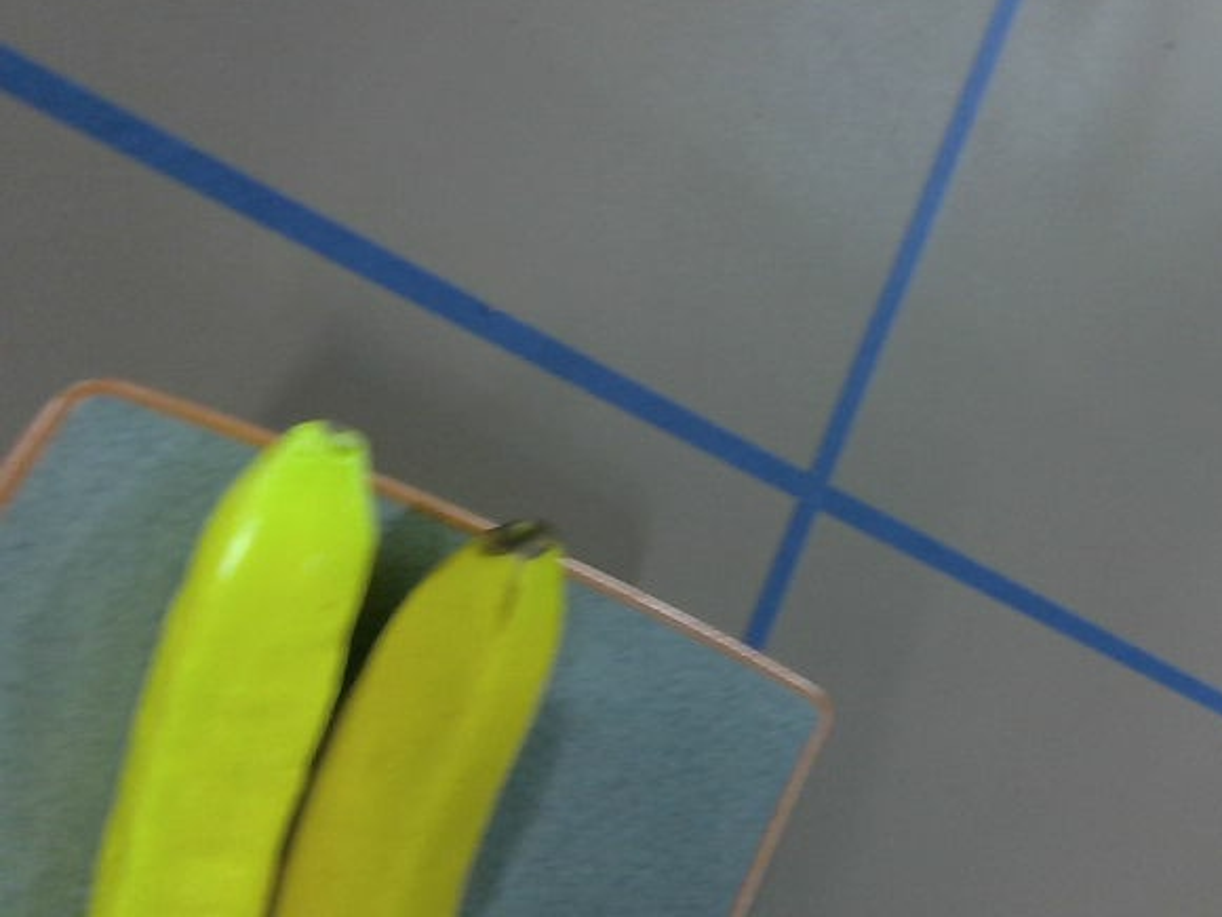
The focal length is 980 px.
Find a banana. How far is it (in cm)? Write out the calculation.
Position in the image: (437, 715)
Endpoints: (351, 697), (513, 761)
Span in the image = sqrt((513 - 351)**2 + (761 - 697)**2) = 174 px
Actual span ~ 3.9 cm
Distance = focal length * actual span / span in the image = 980 * 3.9 / 174 = 22.0 cm
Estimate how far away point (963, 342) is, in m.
0.38
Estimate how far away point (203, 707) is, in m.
0.18
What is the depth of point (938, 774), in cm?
38.6
